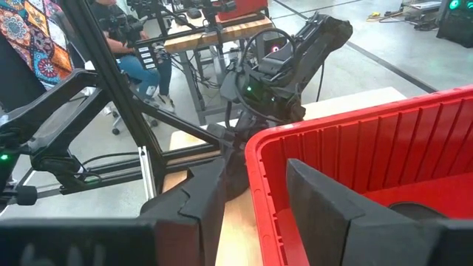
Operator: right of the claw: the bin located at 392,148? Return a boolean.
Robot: true
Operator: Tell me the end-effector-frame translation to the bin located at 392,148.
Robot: right 263 mm, down 117 mm, forward 288 mm
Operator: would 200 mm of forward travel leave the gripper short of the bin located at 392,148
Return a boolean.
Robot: true
